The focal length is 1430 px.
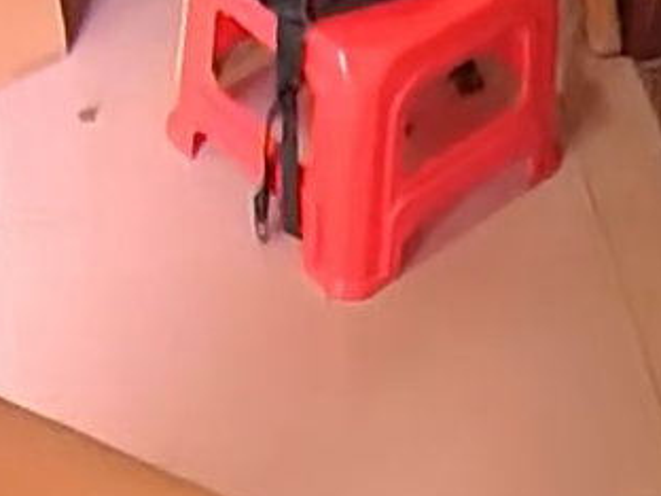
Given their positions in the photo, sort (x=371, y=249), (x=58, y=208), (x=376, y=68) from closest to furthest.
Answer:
(x=376, y=68) < (x=371, y=249) < (x=58, y=208)

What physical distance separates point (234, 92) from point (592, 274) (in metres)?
0.422

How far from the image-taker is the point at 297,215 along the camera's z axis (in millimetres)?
1368

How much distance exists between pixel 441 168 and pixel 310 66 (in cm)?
16.2

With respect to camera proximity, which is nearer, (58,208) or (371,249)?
(371,249)

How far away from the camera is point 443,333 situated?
138.7 centimetres

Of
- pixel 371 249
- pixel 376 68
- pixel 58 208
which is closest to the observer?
pixel 376 68

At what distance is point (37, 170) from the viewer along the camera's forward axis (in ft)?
4.974

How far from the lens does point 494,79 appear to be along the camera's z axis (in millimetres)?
1536

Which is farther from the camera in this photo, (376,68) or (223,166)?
(223,166)

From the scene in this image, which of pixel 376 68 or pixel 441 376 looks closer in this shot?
pixel 376 68

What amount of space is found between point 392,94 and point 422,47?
0.154 ft

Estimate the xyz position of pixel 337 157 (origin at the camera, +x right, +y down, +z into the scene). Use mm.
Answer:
(7, -82, 1293)

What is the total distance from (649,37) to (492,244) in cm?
38.9

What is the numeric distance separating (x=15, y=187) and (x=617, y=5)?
2.316ft

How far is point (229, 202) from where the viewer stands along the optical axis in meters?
1.435

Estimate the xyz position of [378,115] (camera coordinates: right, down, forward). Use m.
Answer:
(0.042, -0.116, 1.243)

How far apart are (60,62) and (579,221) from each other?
23.34 inches

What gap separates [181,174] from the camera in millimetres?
1476

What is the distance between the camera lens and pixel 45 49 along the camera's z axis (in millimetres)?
1556

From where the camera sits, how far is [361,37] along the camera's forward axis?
1208mm

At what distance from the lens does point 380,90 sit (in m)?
1.221

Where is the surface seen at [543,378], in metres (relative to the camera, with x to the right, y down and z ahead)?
(0.201, 0.123, 1.352)
